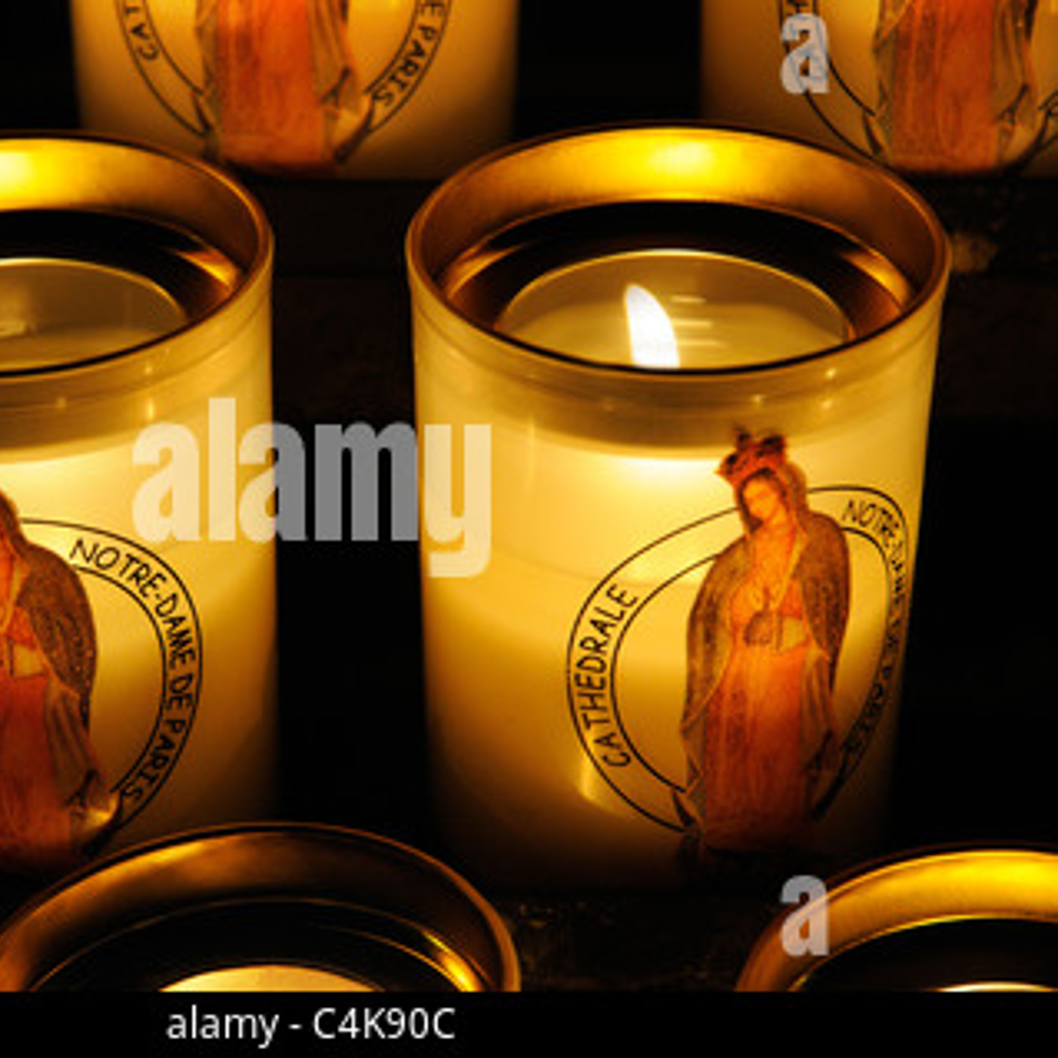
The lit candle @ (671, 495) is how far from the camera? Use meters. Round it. 0.39 m.
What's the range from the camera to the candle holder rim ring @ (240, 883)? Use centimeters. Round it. 38 cm.
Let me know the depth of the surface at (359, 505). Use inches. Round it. 19 in.
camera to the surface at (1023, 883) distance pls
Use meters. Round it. 0.37 m.
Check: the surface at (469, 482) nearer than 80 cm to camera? Yep.
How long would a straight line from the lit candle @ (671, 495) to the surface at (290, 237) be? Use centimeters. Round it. 8 cm.
